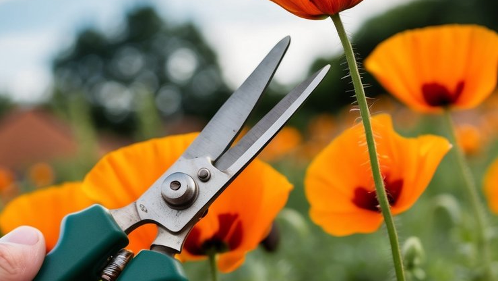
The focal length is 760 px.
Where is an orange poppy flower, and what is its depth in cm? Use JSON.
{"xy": [223, 214], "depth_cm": 33.5}
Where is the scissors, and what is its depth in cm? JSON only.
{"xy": [154, 206], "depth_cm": 31.6}
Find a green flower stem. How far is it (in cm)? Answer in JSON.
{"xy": [475, 211], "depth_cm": 42.4}
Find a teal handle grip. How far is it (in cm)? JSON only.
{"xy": [56, 276], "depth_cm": 28.7}
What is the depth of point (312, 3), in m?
0.286
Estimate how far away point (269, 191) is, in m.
0.328
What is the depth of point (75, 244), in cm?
29.5
